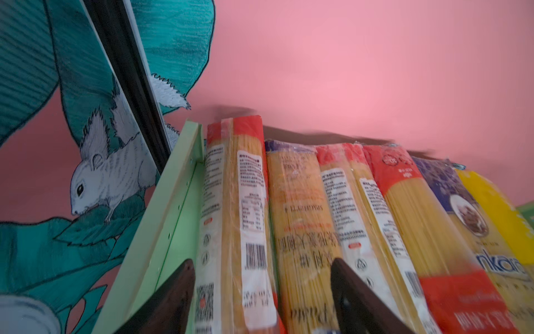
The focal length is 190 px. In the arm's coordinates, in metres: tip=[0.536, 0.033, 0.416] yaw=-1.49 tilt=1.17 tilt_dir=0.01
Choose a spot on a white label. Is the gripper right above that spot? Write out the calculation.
White label: at (258, 303)
Spot straight below the gripper: (244, 293)
Gap right in the picture ≈ 0.013 m
Gap up in the picture ≈ -0.006 m
Picture right, in the arm's axes = (cos(yaw), sin(yaw)) = (cos(-1.49), sin(-1.49)) = (0.081, -0.997)
Picture up, in the arm's axes = (-sin(yaw), cos(yaw)) = (0.997, 0.081)
Move = gap right * picture right + gap up * picture up = 0.013 * (0.081, -0.997) + (-0.006) * (0.997, 0.081) = (-0.005, -0.013) m
Goal = tip + move = (0.536, 0.033) + (-0.005, -0.013) = (0.531, 0.020) m
Distance to move = sqrt((-0.005)^2 + (-0.013)^2) = 0.014 m
Lined up (within 0.02 m)? 0.014 < 0.02, so yes
